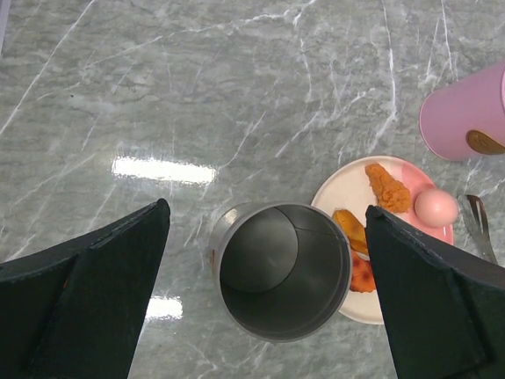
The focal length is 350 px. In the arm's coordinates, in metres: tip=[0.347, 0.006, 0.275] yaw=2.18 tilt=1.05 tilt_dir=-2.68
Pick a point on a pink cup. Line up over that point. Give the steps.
Pink cup: pixel (504, 108)
Spot straight below the gripper: (219, 217)
Gap right in the picture ≈ 0.274 m
Gap up in the picture ≈ 0.113 m
Picture right, in the arm's axes = (cos(yaw), sin(yaw)) = (cos(2.18), sin(2.18)) = (-0.572, 0.820)
Picture up, in the arm's axes = (-sin(yaw), cos(yaw)) = (-0.820, -0.572)
Move = gap right · picture right + gap up · picture up = 0.274 · (-0.572, 0.820) + 0.113 · (-0.820, -0.572) = (-0.249, 0.160) m
Goal = tip + move = (0.347, 0.006) + (-0.249, 0.160) = (0.098, 0.166) m
Distance to move = √((-0.249)² + 0.160²) = 0.296 m
Lined up to begin with (within 0.02 m)? 0.296 ≥ 0.02, so no
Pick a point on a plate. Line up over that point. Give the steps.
Plate: pixel (346, 190)
Spot straight below the gripper: (219, 217)
Gap right in the picture ≈ 0.157 m
Gap up in the picture ≈ 0.036 m
Picture right, in the arm's axes = (cos(yaw), sin(yaw)) = (cos(2.18), sin(2.18)) = (-0.572, 0.820)
Picture up, in the arm's axes = (-sin(yaw), cos(yaw)) = (-0.820, -0.572)
Move = gap right · picture right + gap up · picture up = 0.157 · (-0.572, 0.820) + 0.036 · (-0.820, -0.572) = (-0.119, 0.108) m
Goal = tip + move = (0.347, 0.006) + (-0.119, 0.108) = (0.228, 0.114) m
Distance to move = √((-0.119)² + 0.108²) = 0.161 m
Lined up to begin with (within 0.02 m)? 0.161 ≥ 0.02, so no
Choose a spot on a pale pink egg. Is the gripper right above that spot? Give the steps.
Pale pink egg: pixel (436, 207)
Spot straight below the gripper: (219, 217)
Gap right in the picture ≈ 0.259 m
Gap up in the picture ≈ 0.014 m
Picture right, in the arm's axes = (cos(yaw), sin(yaw)) = (cos(2.18), sin(2.18)) = (-0.572, 0.820)
Picture up, in the arm's axes = (-sin(yaw), cos(yaw)) = (-0.820, -0.572)
Move = gap right · picture right + gap up · picture up = 0.259 · (-0.572, 0.820) + 0.014 · (-0.820, -0.572) = (-0.160, 0.204) m
Goal = tip + move = (0.347, 0.006) + (-0.160, 0.204) = (0.187, 0.210) m
Distance to move = √((-0.160)² + 0.204²) = 0.259 m
Lined up (within 0.02 m)? 0.259 ≥ 0.02, so no
